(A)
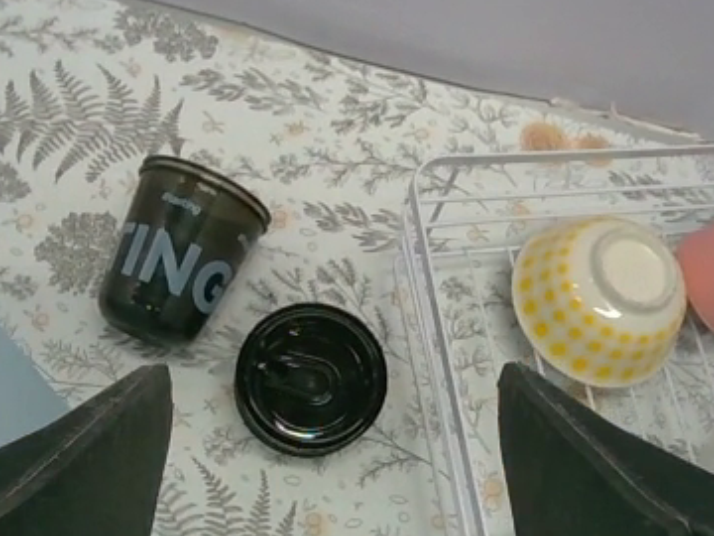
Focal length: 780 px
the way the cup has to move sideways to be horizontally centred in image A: right.
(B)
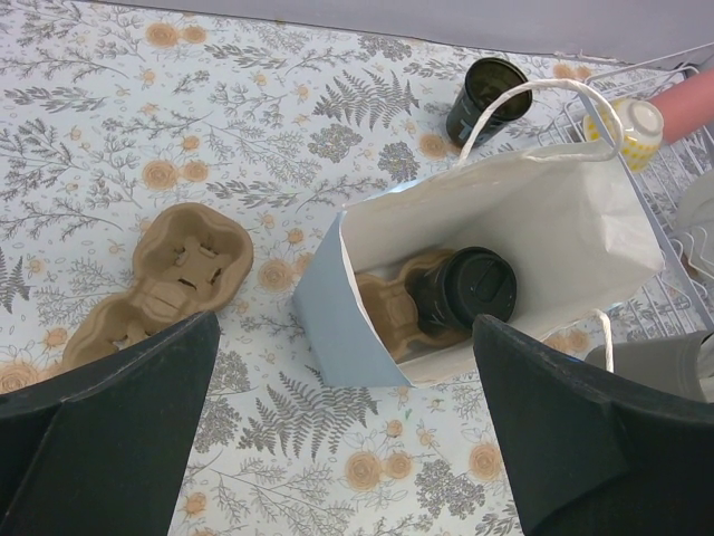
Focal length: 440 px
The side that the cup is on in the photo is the right.
